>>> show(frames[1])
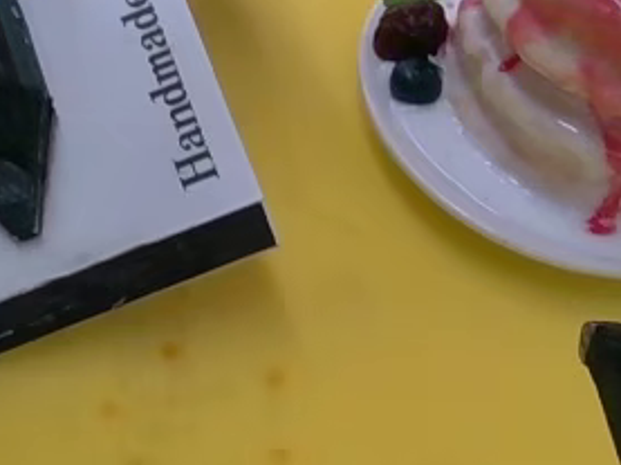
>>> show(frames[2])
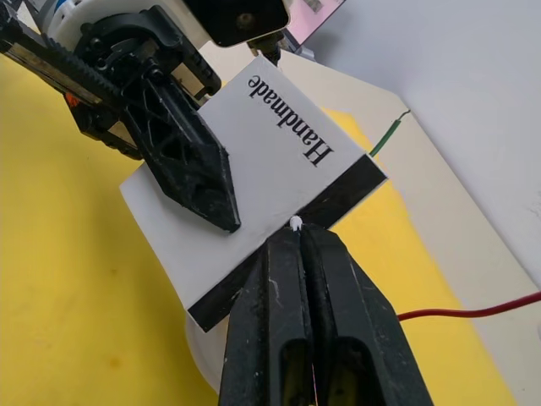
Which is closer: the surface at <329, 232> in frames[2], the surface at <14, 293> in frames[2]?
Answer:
Out of the surface at <329, 232> in frames[2] and the surface at <14, 293> in frames[2], closest to the camera is the surface at <329, 232> in frames[2].
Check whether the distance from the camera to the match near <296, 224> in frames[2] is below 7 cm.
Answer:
No.
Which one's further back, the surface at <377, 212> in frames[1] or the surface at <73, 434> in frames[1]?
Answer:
Depth comparison of the surface at <377, 212> in frames[1] and the surface at <73, 434> in frames[1]: the farther is the surface at <377, 212> in frames[1].
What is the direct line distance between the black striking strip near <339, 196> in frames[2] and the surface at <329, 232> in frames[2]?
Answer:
The estimated distance from the surface at <329, 232> in frames[2] to the black striking strip near <339, 196> in frames[2] is 3.0 cm.
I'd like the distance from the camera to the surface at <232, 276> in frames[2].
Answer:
The distance between the camera and the surface at <232, 276> in frames[2] comes out to 12.2 cm.
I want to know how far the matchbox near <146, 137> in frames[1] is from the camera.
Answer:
The distance between the lens and the matchbox near <146, 137> in frames[1] is 19.3 cm.
